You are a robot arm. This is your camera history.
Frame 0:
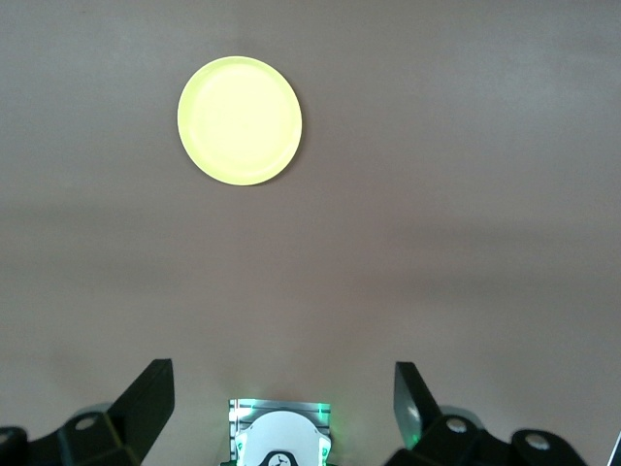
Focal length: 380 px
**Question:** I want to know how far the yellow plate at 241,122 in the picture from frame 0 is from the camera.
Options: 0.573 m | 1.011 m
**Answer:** 0.573 m

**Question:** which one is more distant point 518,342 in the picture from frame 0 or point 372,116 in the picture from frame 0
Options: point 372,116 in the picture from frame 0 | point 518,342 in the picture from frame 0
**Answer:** point 518,342 in the picture from frame 0

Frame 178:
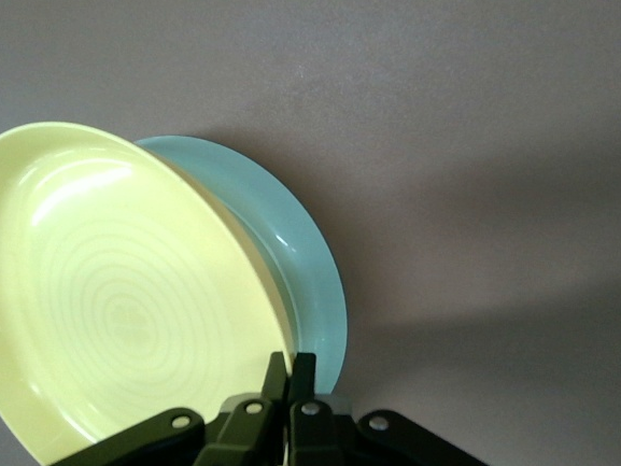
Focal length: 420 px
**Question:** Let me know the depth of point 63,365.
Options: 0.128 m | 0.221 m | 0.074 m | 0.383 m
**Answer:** 0.221 m

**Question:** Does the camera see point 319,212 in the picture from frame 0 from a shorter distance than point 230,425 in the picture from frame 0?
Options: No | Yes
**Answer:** Yes

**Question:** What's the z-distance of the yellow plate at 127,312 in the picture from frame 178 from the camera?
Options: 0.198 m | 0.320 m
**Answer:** 0.198 m

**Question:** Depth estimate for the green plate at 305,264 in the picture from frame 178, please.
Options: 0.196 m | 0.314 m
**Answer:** 0.196 m

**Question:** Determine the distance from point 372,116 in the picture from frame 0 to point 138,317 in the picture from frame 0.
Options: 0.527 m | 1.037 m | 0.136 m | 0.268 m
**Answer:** 0.527 m

